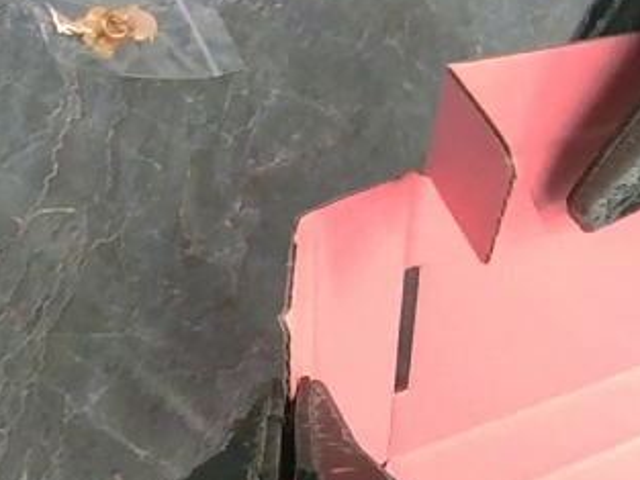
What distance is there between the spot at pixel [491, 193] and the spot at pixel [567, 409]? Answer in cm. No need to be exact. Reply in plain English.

roughly 9 cm

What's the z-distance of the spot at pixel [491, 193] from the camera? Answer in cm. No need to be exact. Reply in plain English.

The camera is 15 cm from the spot at pixel [491, 193].

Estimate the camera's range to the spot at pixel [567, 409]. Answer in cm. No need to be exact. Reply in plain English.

Roughly 21 cm from the viewpoint.

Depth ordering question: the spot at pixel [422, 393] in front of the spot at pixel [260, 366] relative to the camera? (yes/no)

Yes

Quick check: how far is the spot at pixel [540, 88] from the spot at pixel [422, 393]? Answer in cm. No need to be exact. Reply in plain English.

approx 7 cm

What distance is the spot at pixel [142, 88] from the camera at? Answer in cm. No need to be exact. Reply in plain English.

26 cm.

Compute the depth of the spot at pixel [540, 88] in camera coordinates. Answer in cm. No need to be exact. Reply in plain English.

That's 15 cm.

